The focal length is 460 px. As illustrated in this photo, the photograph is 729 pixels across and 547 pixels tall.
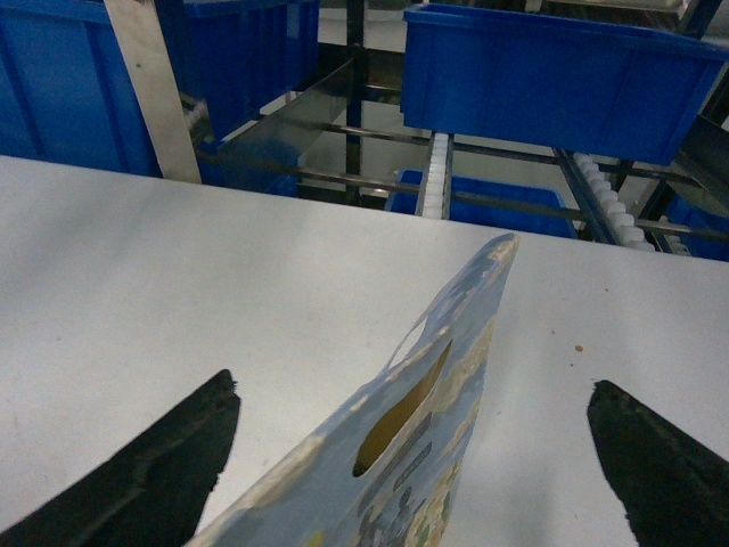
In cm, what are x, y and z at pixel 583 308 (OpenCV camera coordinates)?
(14.9, 1.7, 32.5)

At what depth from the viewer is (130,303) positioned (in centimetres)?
31.5

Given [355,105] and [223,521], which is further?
[355,105]

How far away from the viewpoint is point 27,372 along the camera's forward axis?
0.274 metres

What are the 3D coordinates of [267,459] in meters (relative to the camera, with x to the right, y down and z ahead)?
(-0.057, 0.094, 0.246)

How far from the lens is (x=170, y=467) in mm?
72

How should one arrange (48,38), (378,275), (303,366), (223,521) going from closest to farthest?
(223,521), (303,366), (378,275), (48,38)

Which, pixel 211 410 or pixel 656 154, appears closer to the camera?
pixel 211 410

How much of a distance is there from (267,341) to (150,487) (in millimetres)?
234

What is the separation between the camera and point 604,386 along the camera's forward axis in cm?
9.8

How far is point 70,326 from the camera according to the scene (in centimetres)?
29.9

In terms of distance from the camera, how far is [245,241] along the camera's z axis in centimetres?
36.2

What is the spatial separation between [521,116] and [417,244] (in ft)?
1.456

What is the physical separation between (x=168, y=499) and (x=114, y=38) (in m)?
0.462

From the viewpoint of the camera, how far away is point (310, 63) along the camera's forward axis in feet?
3.023

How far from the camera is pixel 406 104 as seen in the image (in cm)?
73.4

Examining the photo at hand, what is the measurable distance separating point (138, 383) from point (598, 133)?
701 mm
